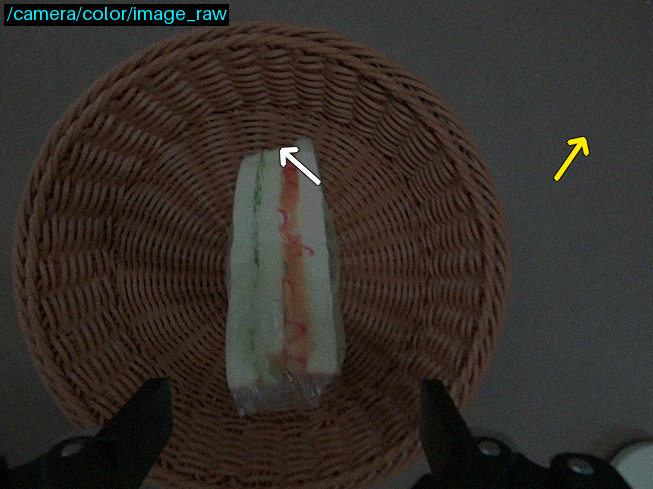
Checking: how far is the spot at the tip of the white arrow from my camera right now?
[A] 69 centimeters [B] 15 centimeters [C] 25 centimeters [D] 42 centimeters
[C]
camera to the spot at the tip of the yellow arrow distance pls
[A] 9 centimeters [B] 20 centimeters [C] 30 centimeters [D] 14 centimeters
[C]
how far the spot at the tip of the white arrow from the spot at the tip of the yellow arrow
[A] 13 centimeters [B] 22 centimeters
[B]
